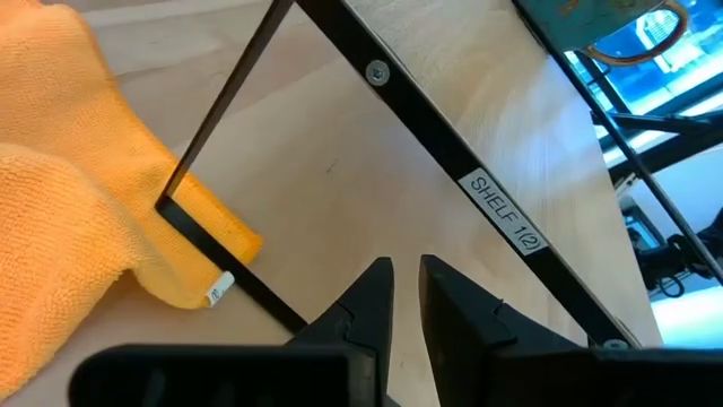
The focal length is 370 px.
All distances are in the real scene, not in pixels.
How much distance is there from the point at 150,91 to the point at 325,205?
0.452 feet

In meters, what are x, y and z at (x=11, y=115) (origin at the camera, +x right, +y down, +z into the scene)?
(-0.157, -0.040, 0.161)

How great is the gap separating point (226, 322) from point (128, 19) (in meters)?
0.208

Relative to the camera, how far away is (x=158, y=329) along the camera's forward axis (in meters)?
0.170

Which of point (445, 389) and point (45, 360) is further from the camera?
point (45, 360)

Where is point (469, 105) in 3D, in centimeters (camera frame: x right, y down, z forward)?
(3.8, -3.7, 13.3)

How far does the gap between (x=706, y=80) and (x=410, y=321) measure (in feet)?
10.199

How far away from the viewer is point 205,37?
0.914ft

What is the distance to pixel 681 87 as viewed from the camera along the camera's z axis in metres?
2.415

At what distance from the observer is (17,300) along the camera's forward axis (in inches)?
5.13

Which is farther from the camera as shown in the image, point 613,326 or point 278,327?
point 278,327

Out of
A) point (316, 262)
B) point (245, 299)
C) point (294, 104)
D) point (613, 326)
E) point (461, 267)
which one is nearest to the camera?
point (613, 326)

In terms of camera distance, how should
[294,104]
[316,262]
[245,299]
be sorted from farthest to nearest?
[294,104] > [316,262] > [245,299]

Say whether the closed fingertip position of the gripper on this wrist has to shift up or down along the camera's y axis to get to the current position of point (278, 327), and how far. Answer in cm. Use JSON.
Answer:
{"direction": "down", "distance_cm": 5.1}

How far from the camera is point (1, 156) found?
0.445 ft

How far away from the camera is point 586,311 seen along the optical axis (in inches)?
5.09

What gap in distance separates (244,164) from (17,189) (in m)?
0.125

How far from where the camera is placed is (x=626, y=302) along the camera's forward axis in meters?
0.151

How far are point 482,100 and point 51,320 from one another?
0.592 feet

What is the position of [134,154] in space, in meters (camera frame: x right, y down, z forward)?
(-0.126, -0.028, 0.198)

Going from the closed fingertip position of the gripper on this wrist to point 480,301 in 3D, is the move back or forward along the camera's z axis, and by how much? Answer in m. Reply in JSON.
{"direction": "back", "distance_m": 0.037}

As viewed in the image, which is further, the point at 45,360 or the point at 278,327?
the point at 278,327

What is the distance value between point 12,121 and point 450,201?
363mm

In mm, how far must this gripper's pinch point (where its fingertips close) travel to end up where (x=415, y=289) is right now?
206

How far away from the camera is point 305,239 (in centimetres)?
25.4

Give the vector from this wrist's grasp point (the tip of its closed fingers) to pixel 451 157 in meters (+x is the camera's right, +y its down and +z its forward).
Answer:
(0.018, -0.035, 0.009)

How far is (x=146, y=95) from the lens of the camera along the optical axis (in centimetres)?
22.3
